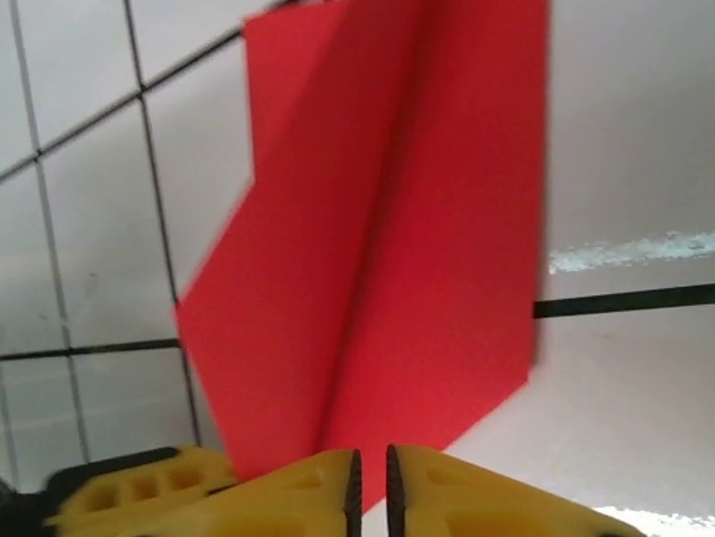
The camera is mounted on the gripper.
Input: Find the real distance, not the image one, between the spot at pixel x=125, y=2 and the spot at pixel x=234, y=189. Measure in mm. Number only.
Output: 99
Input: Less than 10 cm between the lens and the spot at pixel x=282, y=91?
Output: No.
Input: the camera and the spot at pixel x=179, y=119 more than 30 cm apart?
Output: No.
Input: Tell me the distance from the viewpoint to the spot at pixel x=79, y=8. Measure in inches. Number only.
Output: 9.9
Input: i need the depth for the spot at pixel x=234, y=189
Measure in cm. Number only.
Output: 19.9
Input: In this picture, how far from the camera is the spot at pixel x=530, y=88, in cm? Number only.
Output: 13.1
